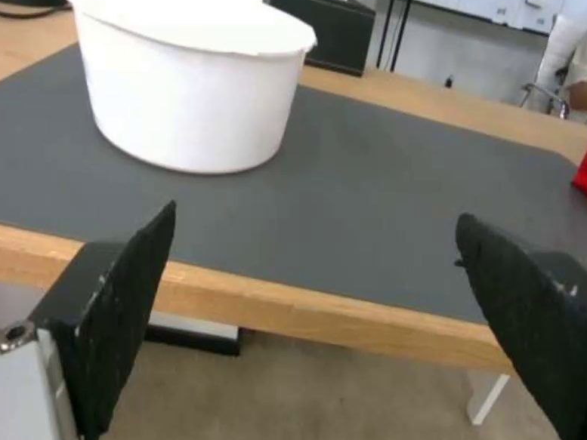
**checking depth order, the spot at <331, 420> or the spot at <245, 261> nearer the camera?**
spot at <245, 261>

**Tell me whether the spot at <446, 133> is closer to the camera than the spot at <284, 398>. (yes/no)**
yes

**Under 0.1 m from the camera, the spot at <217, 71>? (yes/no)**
no

